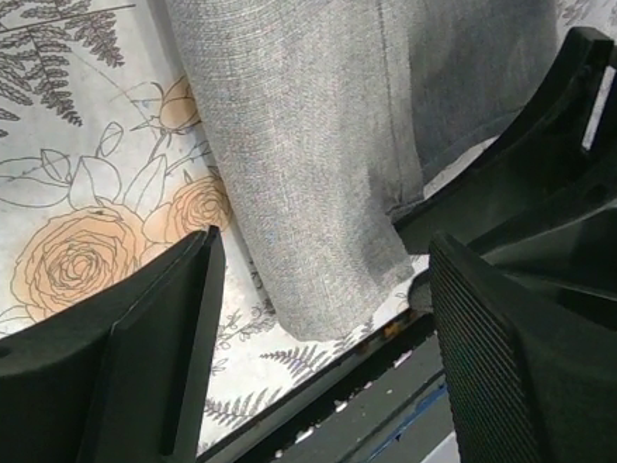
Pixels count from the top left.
Q1. tcp to the napkin at <336, 28> along the approach axis, how far
A) 28 centimetres B) 18 centimetres C) 8 centimetres D) 12 centimetres
A1. C

